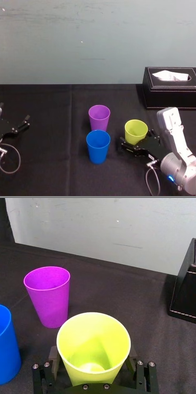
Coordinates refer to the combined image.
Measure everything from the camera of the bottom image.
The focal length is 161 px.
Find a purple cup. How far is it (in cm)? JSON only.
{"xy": [47, 295], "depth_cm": 20.4}
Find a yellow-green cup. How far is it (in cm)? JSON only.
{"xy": [93, 347], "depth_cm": 17.9}
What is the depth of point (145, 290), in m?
0.332
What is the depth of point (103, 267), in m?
0.411
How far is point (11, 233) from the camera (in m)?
0.766
